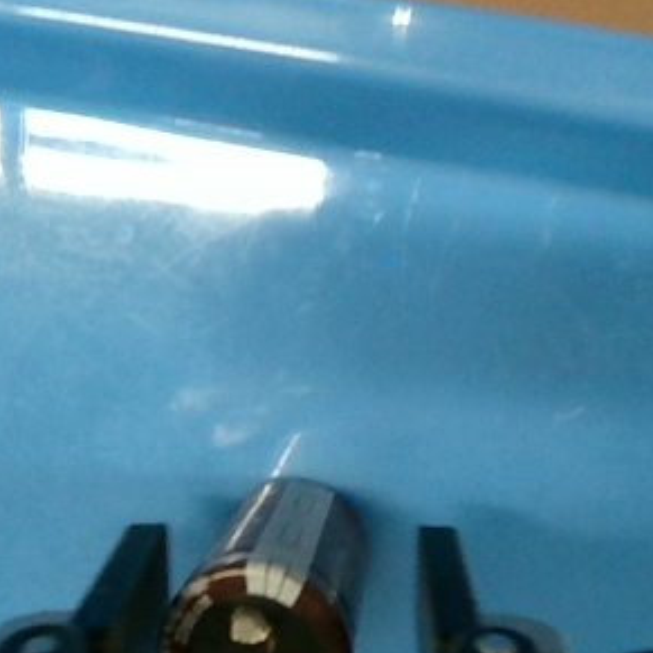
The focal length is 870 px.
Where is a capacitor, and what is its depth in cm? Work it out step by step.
Position in the image: (272, 618)
Edge pixels: (175, 600), (350, 626)
Apparent span = sqrt((350 - 175)^2 + (626 - 600)^2) = 177 px
Physical span ≈ 2.7 cm
Depth = focal length * physical span / apparent span = 870 * 2.7 / 177 = 13.3 cm
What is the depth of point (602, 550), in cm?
17.4
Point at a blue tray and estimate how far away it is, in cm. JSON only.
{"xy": [517, 292], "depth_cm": 17.3}
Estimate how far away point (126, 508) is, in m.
0.182
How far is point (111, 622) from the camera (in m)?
0.125
